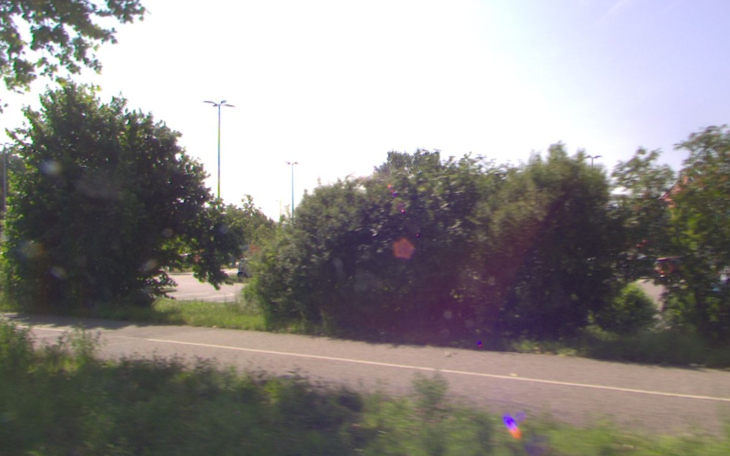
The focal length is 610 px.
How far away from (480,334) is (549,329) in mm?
1231

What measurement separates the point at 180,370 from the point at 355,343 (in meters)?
3.48

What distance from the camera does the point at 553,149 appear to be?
10.4m

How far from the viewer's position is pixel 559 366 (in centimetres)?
802

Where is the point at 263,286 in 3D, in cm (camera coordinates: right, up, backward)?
(-217, -124, -1358)

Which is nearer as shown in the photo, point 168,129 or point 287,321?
point 287,321

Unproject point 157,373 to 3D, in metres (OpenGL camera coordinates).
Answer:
(-2.35, -1.61, -7.21)

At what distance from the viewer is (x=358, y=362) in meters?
8.63

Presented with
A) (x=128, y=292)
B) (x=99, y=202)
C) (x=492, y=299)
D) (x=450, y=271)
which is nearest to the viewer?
(x=492, y=299)

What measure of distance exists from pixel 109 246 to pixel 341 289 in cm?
868

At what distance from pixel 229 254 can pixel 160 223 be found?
2.89 m

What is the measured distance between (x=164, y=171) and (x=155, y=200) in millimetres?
948

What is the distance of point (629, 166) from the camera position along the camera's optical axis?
969 centimetres

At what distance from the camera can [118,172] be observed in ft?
59.1

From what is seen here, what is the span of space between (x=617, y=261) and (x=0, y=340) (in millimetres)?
9483

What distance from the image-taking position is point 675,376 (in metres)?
7.18

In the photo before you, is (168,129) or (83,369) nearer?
(83,369)

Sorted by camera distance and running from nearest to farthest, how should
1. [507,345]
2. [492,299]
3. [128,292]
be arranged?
[507,345], [492,299], [128,292]

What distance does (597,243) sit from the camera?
1038 centimetres

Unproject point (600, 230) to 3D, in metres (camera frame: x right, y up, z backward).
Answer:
(3.91, -0.03, -9.76)

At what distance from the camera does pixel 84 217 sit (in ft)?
59.5

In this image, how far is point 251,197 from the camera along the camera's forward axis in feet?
143

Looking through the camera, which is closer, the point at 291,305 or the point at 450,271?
the point at 450,271
